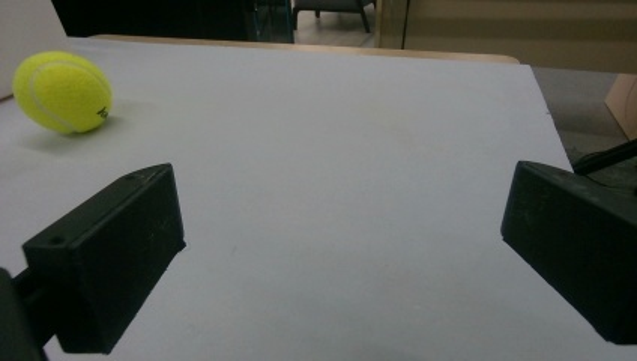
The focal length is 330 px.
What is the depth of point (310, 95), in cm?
32.7
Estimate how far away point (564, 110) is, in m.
1.979
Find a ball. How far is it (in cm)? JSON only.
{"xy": [62, 92], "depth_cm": 25.0}
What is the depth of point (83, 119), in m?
0.268
